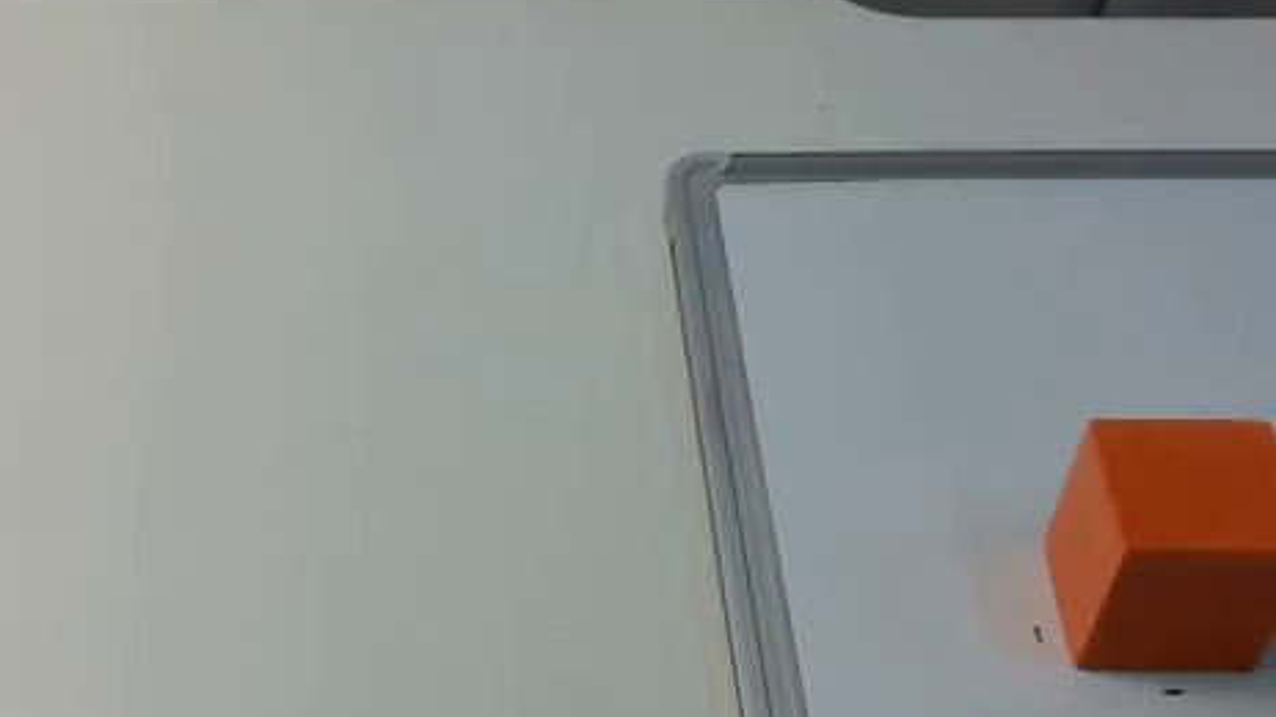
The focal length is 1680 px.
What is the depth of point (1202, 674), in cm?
47.8
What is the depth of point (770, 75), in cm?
69.3
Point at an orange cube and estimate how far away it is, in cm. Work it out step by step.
Position in the image: (1161, 528)
Endpoints: (1160, 420), (1160, 668)
Size in pixels = 668 - 420 = 248 px
Physical size ~ 6.8 cm
Depth = focal length * physical size / size in pixels = 1680 * 6.8 / 248 = 46.1 cm
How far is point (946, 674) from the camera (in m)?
0.481
